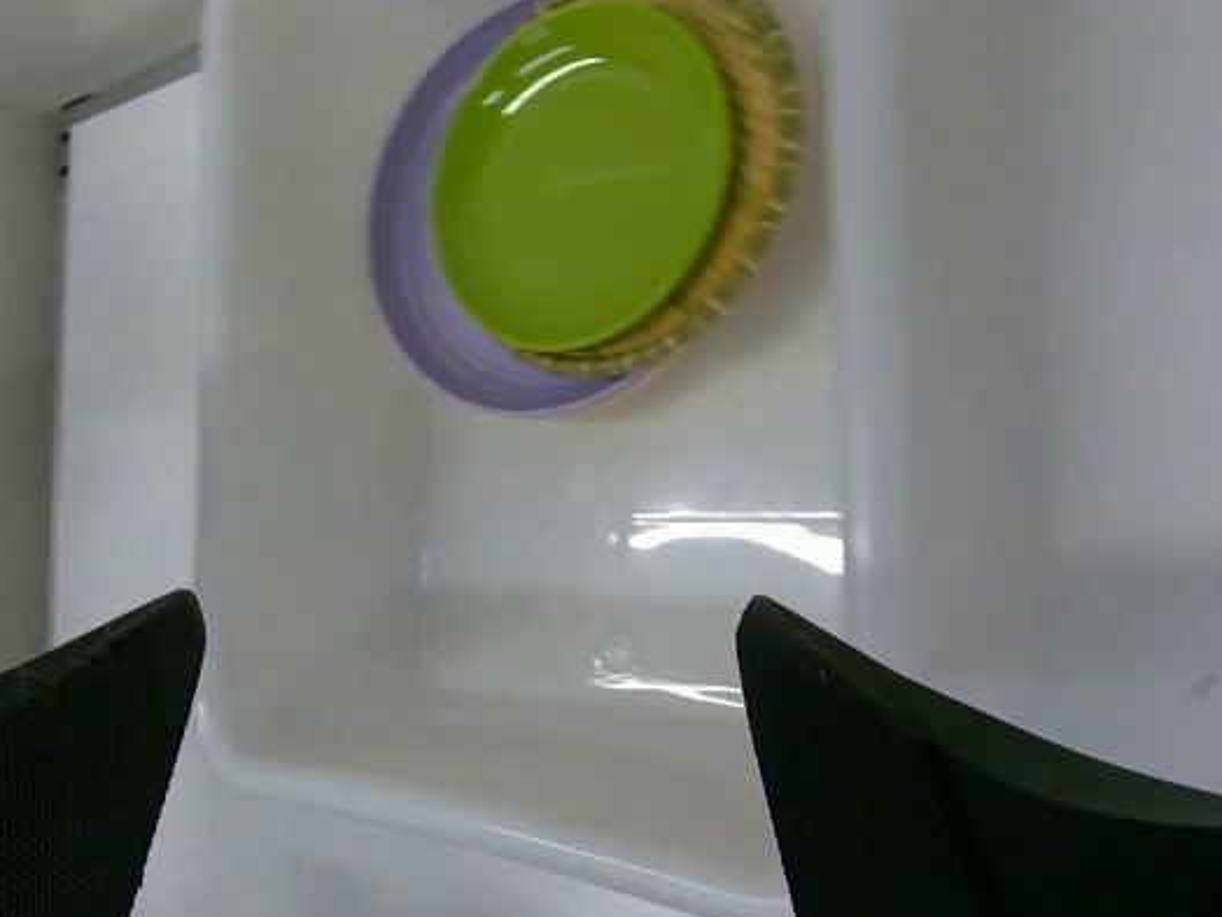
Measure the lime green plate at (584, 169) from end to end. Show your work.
True size ≈ 14.8 cm
Edges: (489, 330), (675, 20)
Size in the image = √((675 - 489)² + (330 - 20)²) = 362 px
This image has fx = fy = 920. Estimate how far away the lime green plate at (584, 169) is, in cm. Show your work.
Distance from the camera = focal length · true size / size in the image = 920 · 14.8 / 362 = 37.6 cm
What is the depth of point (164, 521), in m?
0.653
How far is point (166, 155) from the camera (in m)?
0.664
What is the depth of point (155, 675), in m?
0.129
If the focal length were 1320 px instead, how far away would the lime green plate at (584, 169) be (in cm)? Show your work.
Distance from the camera = focal length · true size / size in the image = 1320 · 14.8 / 362 = 54.0 cm
